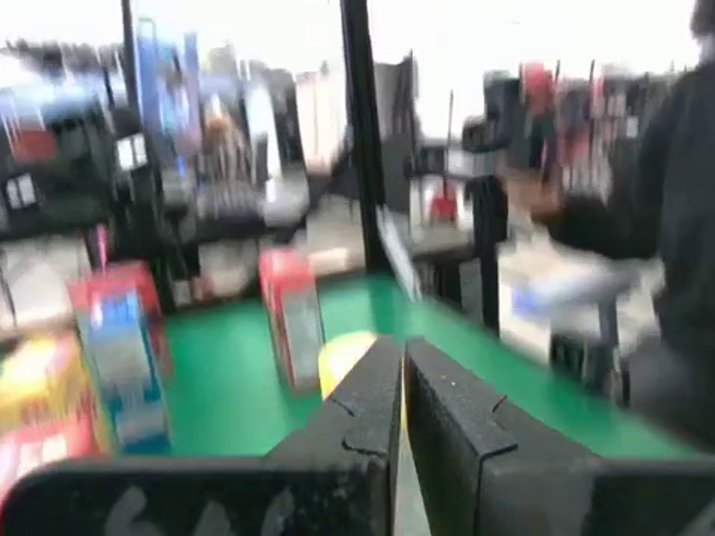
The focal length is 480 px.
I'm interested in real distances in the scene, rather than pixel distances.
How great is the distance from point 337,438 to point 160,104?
4.079ft

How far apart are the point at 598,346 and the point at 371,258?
453 mm

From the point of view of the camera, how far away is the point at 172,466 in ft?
0.115

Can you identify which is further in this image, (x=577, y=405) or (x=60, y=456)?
(x=577, y=405)

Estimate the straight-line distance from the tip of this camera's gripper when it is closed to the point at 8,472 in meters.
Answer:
0.193

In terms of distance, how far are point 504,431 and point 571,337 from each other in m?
0.413

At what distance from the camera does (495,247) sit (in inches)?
35.46

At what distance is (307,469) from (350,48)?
0.772m

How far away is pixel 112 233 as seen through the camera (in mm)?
649

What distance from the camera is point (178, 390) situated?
0.510 metres

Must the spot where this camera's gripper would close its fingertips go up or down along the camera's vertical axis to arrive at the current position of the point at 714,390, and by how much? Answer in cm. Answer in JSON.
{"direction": "down", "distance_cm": 9.0}

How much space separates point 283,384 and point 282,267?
12.5cm

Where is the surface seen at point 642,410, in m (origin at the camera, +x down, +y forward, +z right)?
(0.127, 0.428, 0.255)

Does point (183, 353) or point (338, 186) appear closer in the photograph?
point (183, 353)

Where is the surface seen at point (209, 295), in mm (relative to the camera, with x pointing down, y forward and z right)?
(43, 743, -229)

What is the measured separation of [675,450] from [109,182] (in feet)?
1.889

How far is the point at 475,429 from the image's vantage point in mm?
65

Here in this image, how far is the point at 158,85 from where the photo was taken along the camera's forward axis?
1120mm

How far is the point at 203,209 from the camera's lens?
1153mm

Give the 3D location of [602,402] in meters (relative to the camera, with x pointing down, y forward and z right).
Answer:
(0.117, 0.414, 0.212)

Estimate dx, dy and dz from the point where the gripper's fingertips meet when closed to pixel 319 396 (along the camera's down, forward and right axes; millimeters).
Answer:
(106, 362, -47)

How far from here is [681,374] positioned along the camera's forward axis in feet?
1.452

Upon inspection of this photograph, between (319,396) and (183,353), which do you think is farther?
(183,353)

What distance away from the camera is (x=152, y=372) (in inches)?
15.72

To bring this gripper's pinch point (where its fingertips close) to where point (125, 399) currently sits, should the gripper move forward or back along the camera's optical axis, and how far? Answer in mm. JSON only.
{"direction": "forward", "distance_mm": 285}

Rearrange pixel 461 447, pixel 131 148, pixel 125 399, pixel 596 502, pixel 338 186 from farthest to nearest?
1. pixel 338 186
2. pixel 131 148
3. pixel 125 399
4. pixel 461 447
5. pixel 596 502

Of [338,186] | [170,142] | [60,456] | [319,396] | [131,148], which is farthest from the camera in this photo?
[170,142]
